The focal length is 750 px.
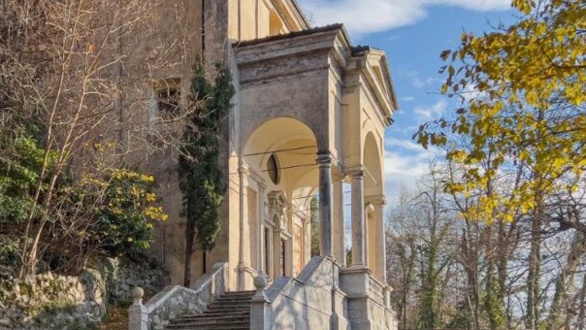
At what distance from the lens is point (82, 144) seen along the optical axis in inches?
614

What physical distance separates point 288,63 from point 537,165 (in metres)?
13.7

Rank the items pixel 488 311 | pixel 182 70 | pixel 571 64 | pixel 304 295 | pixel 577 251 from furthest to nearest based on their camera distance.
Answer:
pixel 488 311 → pixel 182 70 → pixel 304 295 → pixel 577 251 → pixel 571 64

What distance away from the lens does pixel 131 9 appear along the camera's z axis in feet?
54.2

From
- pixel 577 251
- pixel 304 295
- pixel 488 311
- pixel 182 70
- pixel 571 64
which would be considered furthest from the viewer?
pixel 488 311

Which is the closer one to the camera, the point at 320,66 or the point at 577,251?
the point at 577,251

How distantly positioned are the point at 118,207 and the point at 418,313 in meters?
29.2

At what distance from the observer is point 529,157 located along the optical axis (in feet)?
22.6

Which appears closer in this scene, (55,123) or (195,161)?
(55,123)

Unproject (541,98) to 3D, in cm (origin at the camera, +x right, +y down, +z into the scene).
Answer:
(229, -61, 720)

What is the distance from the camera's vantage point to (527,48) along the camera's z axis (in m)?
6.52

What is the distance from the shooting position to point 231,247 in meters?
19.8

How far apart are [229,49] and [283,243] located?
7.99 meters

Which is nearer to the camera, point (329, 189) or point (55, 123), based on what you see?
point (55, 123)

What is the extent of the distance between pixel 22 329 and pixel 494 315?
26207mm

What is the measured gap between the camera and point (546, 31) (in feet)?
21.6

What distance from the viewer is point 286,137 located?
933 inches

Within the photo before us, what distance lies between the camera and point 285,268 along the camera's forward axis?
2554 cm

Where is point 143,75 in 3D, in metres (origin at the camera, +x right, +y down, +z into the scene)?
(-3.60, -2.16, 17.86)

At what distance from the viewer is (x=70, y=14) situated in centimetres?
1471

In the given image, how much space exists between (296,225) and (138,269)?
30.9 ft

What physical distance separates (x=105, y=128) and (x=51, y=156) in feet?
5.66

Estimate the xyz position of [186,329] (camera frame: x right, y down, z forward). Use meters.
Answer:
(-2.29, 3.55, 16.00)
